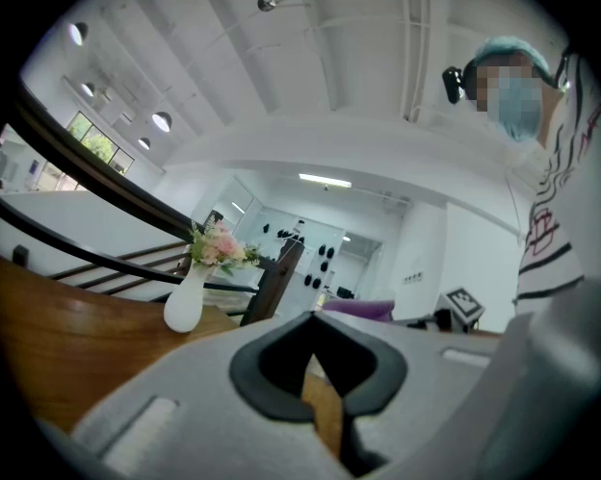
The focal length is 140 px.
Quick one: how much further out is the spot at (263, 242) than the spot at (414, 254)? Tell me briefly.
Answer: Approximately 2.2 m.
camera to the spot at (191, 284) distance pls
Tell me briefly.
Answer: Depth: 0.4 m.
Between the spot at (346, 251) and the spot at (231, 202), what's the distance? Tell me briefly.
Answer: Around 3.8 m, point to point.
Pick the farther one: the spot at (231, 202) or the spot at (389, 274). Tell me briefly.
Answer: The spot at (231, 202) sits farther back.
